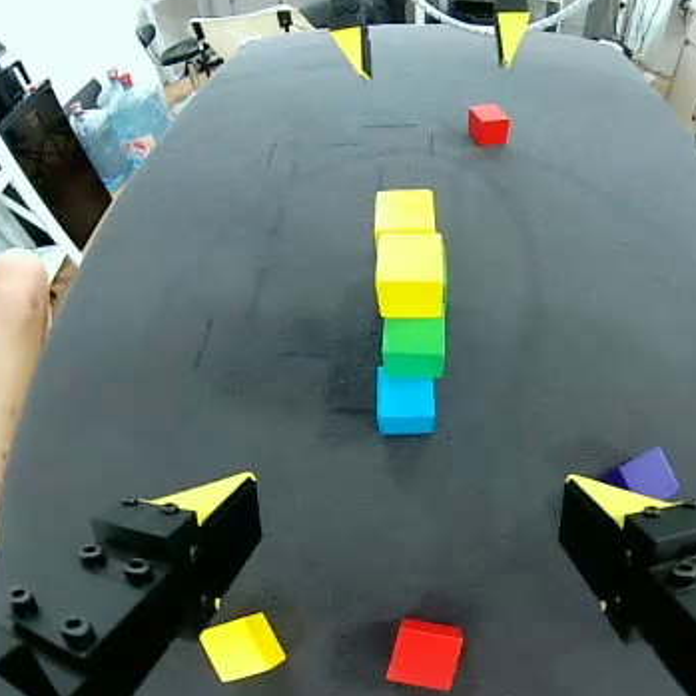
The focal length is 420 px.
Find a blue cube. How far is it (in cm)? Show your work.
Position in the image: (403, 397)
Endpoints: (377, 400), (433, 400)
Size in the image = 433 - 377 = 56 px
Real size ≈ 2.9 cm
Distance = focal length × real size / size in the image = 420 × 2.9 / 56 = 21.8 cm
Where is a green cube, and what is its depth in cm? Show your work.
Position in the image: (413, 348)
Endpoints: (383, 348), (443, 348)
Size in the image = 443 - 383 = 60 px
Real size ≈ 2.9 cm
Distance = focal length × real size / size in the image = 420 × 2.9 / 60 = 20.3 cm
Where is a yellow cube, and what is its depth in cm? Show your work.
Position in the image: (409, 258)
Endpoints: (410, 234), (410, 316)
Size in the image = 316 - 234 = 82 px
Real size ≈ 3.9 cm
Distance = focal length × real size / size in the image = 420 × 3.9 / 82 = 20.0 cm
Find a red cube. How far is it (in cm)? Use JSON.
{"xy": [425, 649], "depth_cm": 15.3}
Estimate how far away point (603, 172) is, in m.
0.365
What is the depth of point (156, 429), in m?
0.240
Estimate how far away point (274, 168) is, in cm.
37.5
